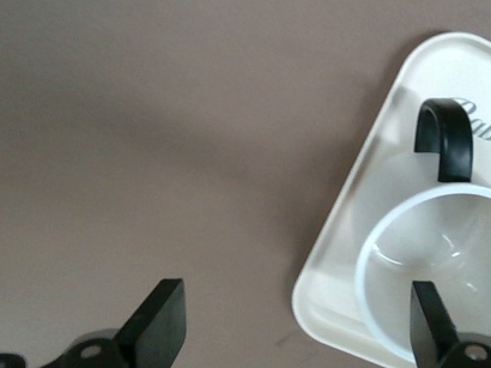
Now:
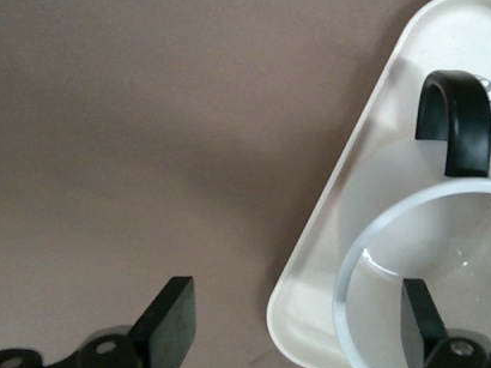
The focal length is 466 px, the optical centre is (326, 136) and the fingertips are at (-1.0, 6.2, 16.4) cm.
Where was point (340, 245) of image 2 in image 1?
[355, 241]
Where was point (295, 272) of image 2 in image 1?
[315, 264]
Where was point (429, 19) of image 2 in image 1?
[424, 55]
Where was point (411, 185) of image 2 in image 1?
[411, 189]
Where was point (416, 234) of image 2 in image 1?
[415, 229]
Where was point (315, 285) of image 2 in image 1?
[333, 275]
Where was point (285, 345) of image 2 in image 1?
[309, 326]
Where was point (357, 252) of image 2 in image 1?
[369, 246]
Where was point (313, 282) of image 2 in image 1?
[331, 272]
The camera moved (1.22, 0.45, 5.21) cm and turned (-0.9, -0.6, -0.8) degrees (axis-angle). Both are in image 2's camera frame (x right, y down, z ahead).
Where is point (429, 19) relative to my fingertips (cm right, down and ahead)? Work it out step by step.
Same point in image 1: (424, 55)
Lens distortion: small
Without the rotation = (424, 55) rotated by (0.9, 0.6, 0.8) degrees = (431, 49)
Shift in y = 49 − 19 = 30 px
Pixels from centre = 49 − 136 = -87 px
Depth = (focal length × move down − pixels from centre × move ahead) ÷ shift = (466 × 0.45 − (-87) × 5.21) ÷ 30 = (209.7 − (-453.27)) ÷ 30 = 662.97 ÷ 30 = 22.1 cm
Right of the camera = (x − centre x) × depth ÷ focal length = (429 − 326) × 22.1 ÷ 466 = 4.9 cm
Down from the camera = (y − centre y) × depth ÷ focal length = (19 − 136) × 22.1 ÷ 466 = -5.5 cm
From the fingertips = (right, down, depth) − fingertips = (4.9, -5.5, 22.1) − (-1.0, 6.2, 16.4) = (5.9, -11.7, 5.7) cm
Between the fingers? no
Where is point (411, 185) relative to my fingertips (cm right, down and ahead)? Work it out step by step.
Same point in image 1: (411, 189)
Lens distortion: small
Without the rotation = (411, 189) rotated by (0.9, 0.6, 0.8) degrees = (415, 183)
Shift in x = 415 − 411 = 4 px, too small to triangulate
Depth ≈ 16.5 cm
Right of the camera = (x − centre x) × depth ÷ focal length = (411 − 326) × 16.5 ÷ 466 = 3.0 cm
Down from the camera = (y − centre y) × depth ÷ focal length = (185 − 136) × 16.5 ÷ 466 = 1.7 cm
From the fingertips = (right, down, depth) − fingertips = (3.0, 1.7, 16.5) − (-1.0, 6.2, 16.4) = (4.0, -4.5, 0.1) cm
Between the fingers? no
